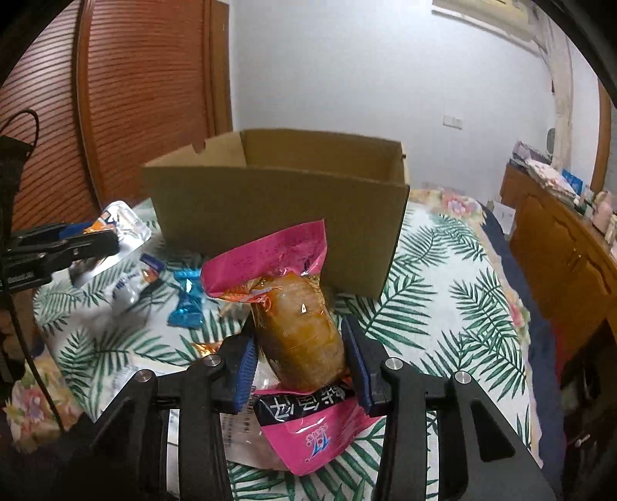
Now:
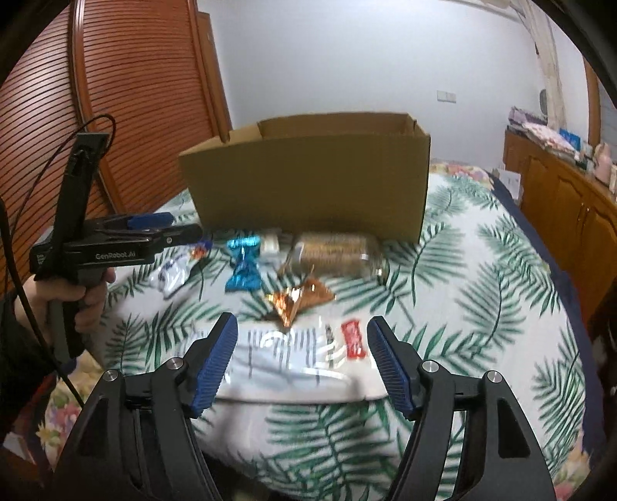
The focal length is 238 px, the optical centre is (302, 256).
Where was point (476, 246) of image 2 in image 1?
[446, 308]
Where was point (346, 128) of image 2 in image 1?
[331, 149]
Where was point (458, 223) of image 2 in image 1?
[433, 276]
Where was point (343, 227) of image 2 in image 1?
hidden
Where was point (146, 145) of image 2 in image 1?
[137, 134]
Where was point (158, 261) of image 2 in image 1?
[117, 272]
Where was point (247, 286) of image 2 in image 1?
[187, 323]
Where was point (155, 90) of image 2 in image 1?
[156, 78]
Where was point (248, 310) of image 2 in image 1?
[184, 350]
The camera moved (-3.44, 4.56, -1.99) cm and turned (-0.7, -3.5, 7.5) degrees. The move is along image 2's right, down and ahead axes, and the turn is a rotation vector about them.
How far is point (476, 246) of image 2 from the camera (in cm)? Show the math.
In image 1: (446, 308)
Lens distortion: too large to triangulate
Estimated depth: about 23.2 cm
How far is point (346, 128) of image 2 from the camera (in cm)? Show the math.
In image 1: (331, 149)
Lens distortion: too large to triangulate
Estimated depth: about 39.4 cm
